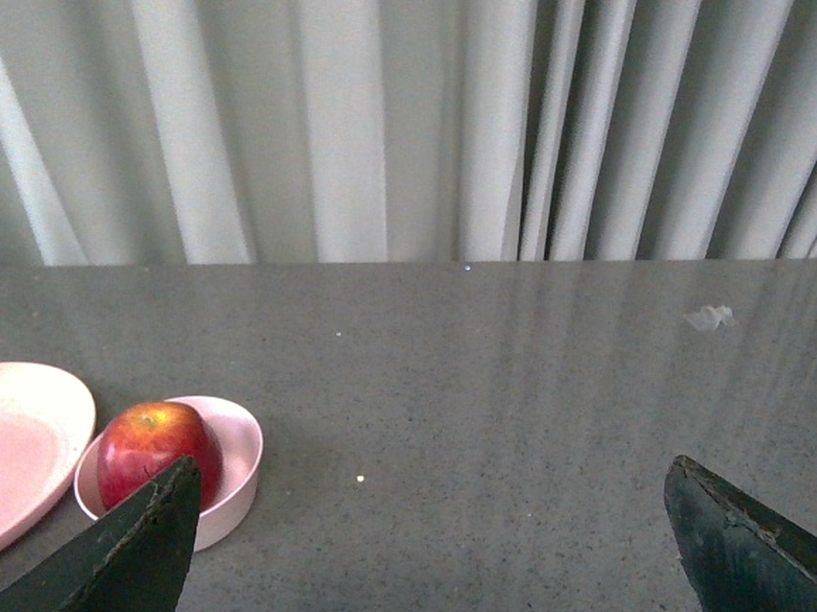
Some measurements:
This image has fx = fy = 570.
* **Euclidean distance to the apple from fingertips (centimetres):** 28.7
